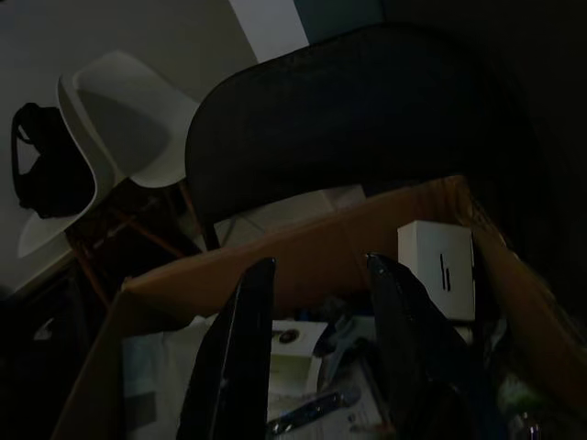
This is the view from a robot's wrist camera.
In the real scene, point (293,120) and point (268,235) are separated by 0.15 metres, point to point.
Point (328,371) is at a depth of 0.34 metres.
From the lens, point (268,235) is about 0.44 metres away.
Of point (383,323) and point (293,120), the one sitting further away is point (293,120).
